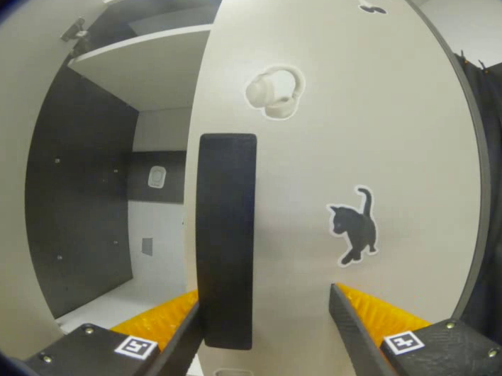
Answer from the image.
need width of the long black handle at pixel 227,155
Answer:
1.1 inches, roughly.
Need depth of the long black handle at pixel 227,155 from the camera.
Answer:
The depth is 4.1 inches.
